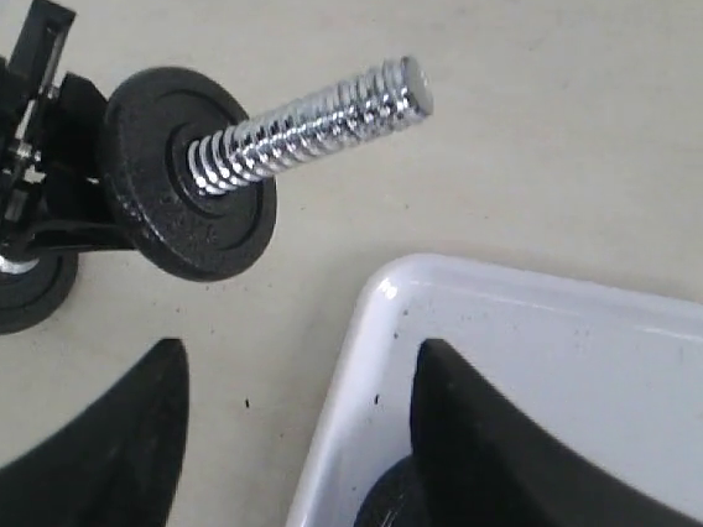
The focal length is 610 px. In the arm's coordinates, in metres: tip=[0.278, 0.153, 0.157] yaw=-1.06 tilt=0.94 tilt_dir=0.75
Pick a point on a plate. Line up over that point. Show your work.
Plate: pixel (386, 509)
Going straight down, the gripper lands at: (407, 487)
Gap right in the image: about -0.009 m
Gap up in the image: about -0.008 m
Image right, in the arm's axes = (cos(yaw), sin(yaw)) = (cos(-1.06), sin(-1.06)) = (0.489, -0.872)
Image up, in the arm's axes = (-sin(yaw), cos(yaw)) = (0.872, 0.489)
Move = gap right * image right + gap up * image up = -0.009 * (0.489, -0.872) + (-0.008) * (0.872, 0.489) = (-0.011, 0.004) m
Target = tip + move = (0.278, 0.153) + (-0.011, 0.004) = (0.267, 0.157) m
Distance to move = sqrt((-0.011)^2 + 0.004^2) = 0.012 m
Already lined up (within 0.02 m)? 0.012 < 0.02, so yes
